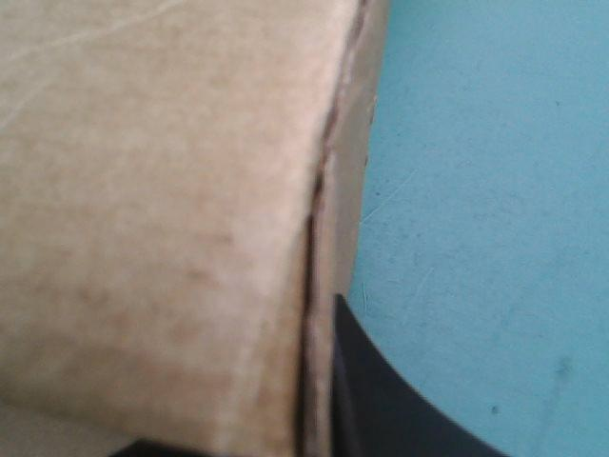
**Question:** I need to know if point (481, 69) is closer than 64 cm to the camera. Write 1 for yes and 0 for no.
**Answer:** 1

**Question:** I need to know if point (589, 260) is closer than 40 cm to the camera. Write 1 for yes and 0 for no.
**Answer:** 1

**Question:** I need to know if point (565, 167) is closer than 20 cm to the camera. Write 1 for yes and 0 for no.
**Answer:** 0

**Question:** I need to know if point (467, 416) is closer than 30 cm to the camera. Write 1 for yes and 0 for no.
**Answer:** 1

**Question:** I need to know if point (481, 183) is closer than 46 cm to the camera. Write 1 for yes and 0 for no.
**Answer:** 1

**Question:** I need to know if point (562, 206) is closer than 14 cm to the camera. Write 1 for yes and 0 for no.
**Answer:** 0

